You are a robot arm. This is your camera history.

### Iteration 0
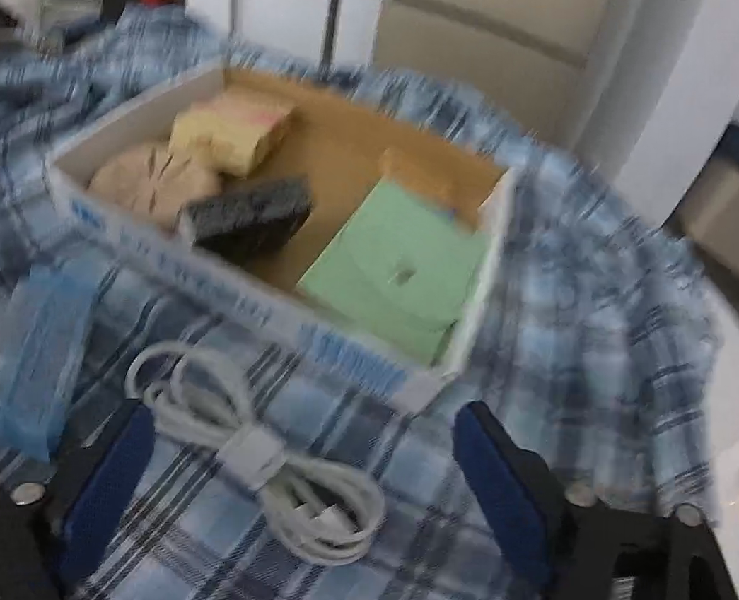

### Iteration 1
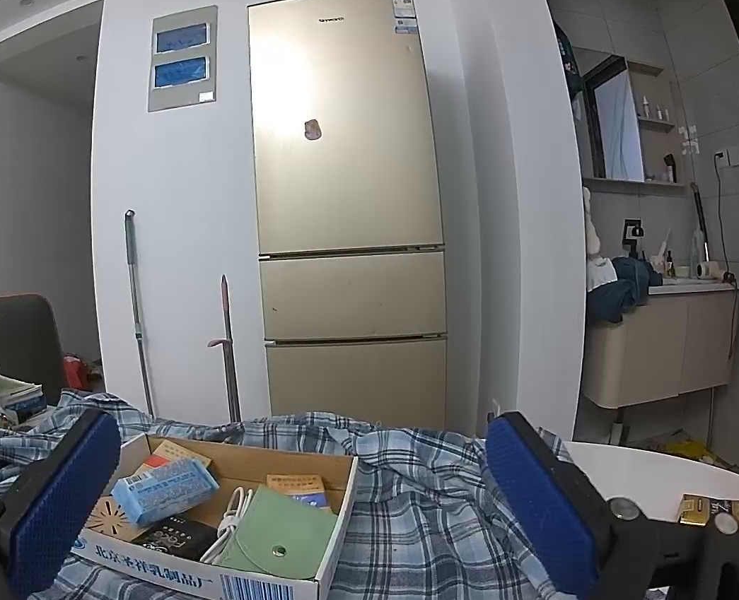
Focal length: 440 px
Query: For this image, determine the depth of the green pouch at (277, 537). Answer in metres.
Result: 0.280 meters.
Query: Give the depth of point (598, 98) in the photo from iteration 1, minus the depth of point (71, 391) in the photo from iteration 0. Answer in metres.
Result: 1.596 meters.
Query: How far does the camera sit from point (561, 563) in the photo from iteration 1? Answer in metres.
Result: 0.071 meters.
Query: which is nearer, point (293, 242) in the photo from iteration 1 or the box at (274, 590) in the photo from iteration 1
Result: The box at (274, 590) in the photo from iteration 1.
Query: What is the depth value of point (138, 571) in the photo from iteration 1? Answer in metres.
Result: 0.239 meters.
